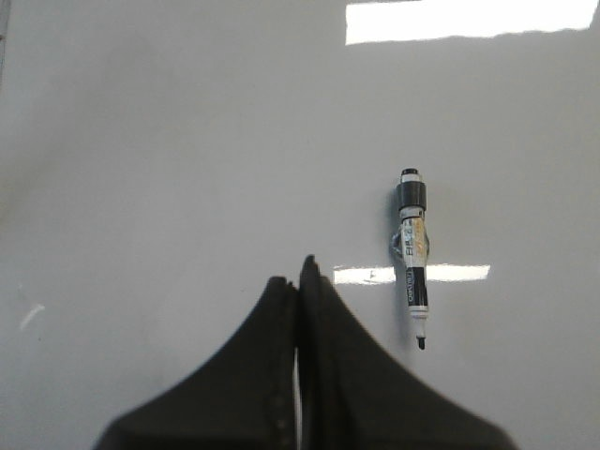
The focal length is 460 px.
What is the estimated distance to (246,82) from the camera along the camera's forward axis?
1.371 ft

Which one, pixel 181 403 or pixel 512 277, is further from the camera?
pixel 512 277

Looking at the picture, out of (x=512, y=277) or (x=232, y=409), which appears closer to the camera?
(x=232, y=409)

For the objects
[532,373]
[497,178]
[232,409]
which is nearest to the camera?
[232,409]

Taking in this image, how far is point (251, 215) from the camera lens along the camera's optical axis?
38.8cm

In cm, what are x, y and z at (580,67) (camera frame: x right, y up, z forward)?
(25.3, 12.4, 41.9)

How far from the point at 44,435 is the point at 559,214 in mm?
444

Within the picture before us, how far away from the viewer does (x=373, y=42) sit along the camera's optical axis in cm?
42.7

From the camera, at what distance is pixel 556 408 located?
0.351 meters

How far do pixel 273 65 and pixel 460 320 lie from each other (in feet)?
0.895

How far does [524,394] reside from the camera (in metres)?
0.354

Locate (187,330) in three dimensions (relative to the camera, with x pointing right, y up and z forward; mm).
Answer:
(-90, -100, 366)

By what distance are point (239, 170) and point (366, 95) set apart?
13.2 centimetres

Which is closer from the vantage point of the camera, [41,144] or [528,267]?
[528,267]

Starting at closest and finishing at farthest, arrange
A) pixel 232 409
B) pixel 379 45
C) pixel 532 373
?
pixel 232 409, pixel 532 373, pixel 379 45

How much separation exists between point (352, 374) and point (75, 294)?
35.7 centimetres

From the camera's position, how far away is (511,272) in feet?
1.234

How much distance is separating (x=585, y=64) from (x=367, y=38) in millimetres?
198

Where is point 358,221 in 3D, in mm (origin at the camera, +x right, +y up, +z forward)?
(49, -15, 387)

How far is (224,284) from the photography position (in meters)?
0.375

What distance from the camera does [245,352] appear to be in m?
0.082

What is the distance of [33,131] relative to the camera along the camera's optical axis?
0.408 meters

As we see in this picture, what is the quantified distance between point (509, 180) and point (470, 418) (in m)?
0.370
